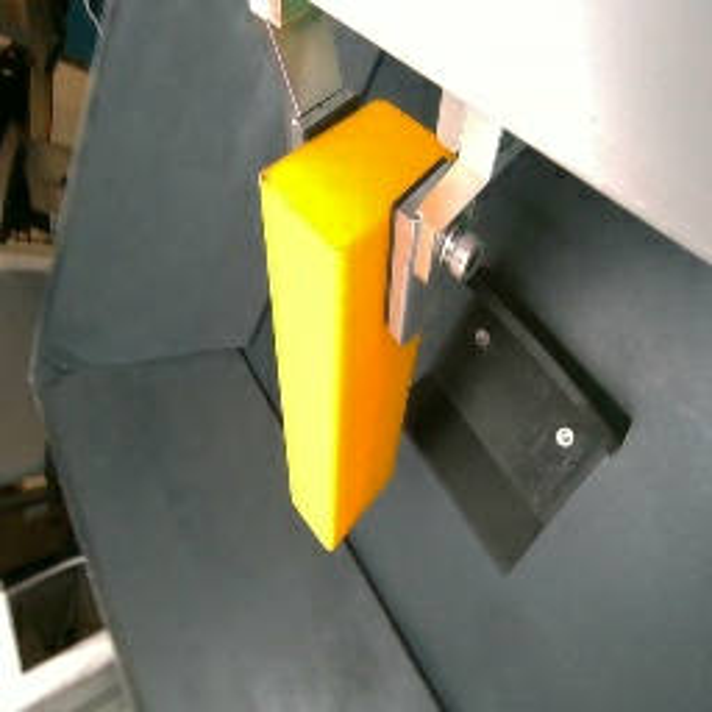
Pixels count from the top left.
Question: How far does the camera sit from point (87, 182)? In centimeters, please.
Answer: 42.3 cm

Question: Farther one, point (535, 182) or point (171, 552)?
Answer: point (171, 552)

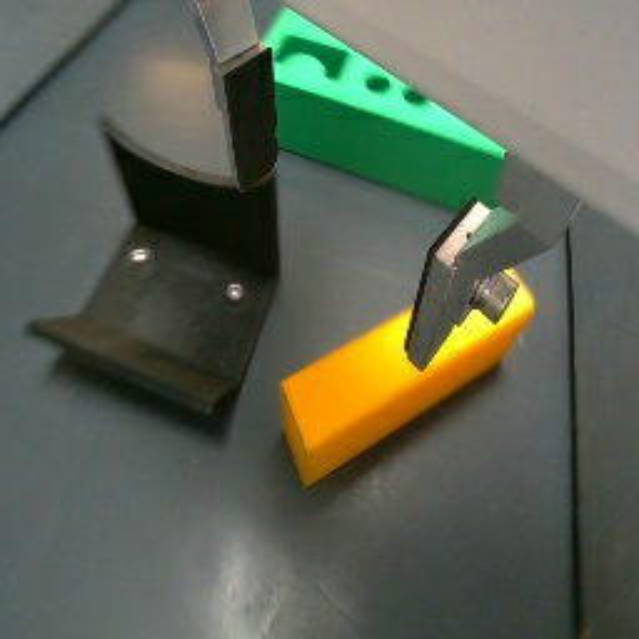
Question: How far does the camera sit from point (572, 595)? In centimeters, please.
Answer: 20.6 cm

Question: Farther one, point (86, 375) or point (430, 313)?
Answer: point (86, 375)

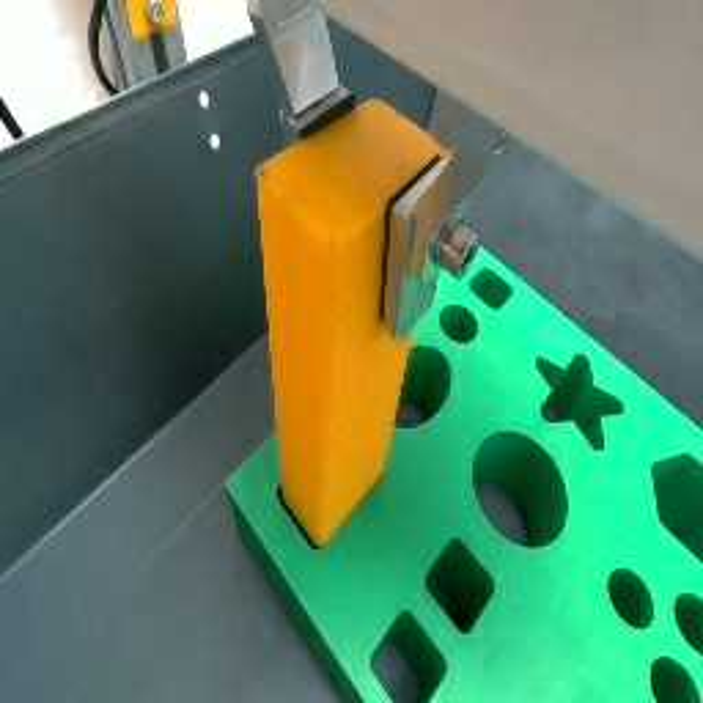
Question: How far does the camera sit from point (152, 385)? In centimeters, please.
Answer: 27.5 cm

Question: Farther one, point (262, 542) or point (575, 144)?
Answer: point (262, 542)

